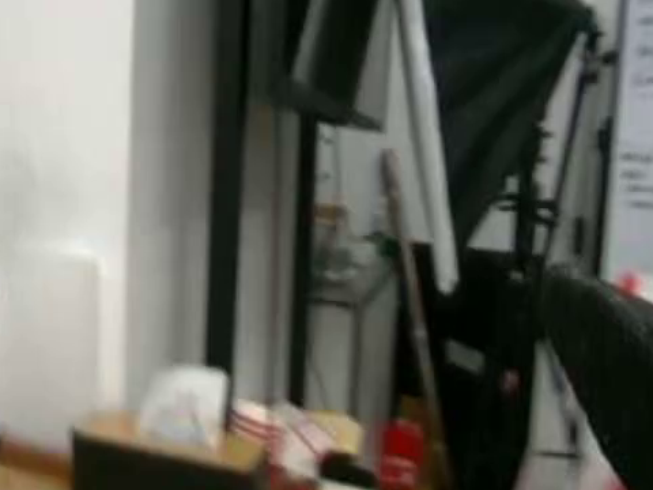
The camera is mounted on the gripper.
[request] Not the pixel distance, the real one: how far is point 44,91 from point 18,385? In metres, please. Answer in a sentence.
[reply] As the crow flies, point 44,91 to point 18,385 is 0.31 metres.
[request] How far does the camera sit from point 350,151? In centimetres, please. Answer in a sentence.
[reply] From where the picture was taken, point 350,151 is about 281 centimetres away.
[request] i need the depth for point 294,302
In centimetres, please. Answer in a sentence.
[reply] The camera is separated from point 294,302 by 147 centimetres.
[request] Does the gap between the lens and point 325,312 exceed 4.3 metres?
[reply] no
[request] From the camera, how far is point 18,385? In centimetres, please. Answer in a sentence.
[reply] Looking through the camera, point 18,385 is about 87 centimetres away.
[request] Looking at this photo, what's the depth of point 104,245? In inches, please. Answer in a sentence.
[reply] The range from the camera to point 104,245 is 34 inches.
